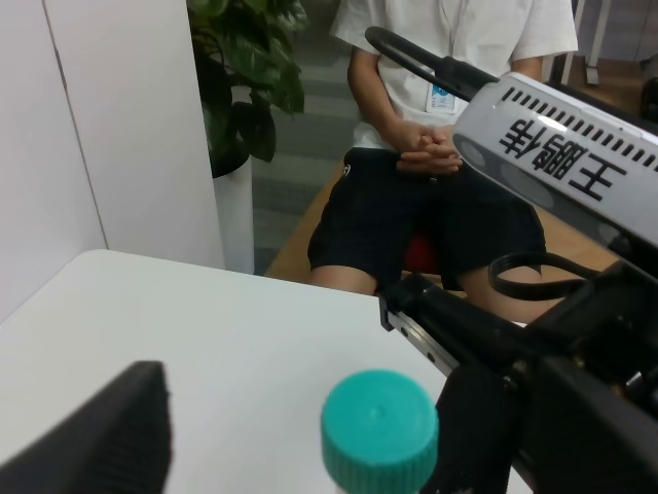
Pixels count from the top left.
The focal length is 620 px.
How far away does the spot at 564,186 sit from the point where this was shot?
19.5 cm.
Could you tell me how far apart the spot at 585,186 and the spot at 180,141 really are?
91.2 cm.
As seen in the photo, which lies farther from the camera: the spot at 180,141 or the spot at 585,186?
The spot at 180,141.
